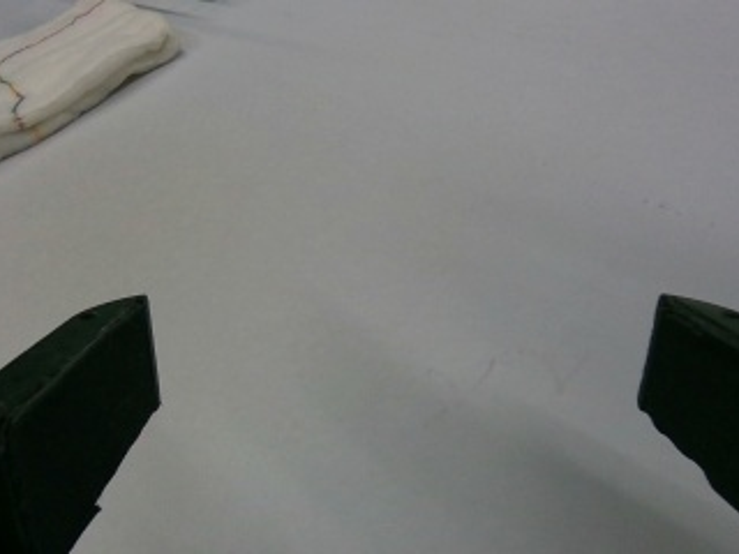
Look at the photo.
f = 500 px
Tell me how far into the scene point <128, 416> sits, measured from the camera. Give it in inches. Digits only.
3.1
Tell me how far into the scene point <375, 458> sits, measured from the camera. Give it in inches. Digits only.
5.2
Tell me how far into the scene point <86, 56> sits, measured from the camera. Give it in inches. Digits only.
11.5
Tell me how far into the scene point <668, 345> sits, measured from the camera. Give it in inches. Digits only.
3.3
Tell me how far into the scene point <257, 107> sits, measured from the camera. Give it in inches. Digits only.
10.0
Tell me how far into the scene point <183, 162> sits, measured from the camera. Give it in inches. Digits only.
9.3
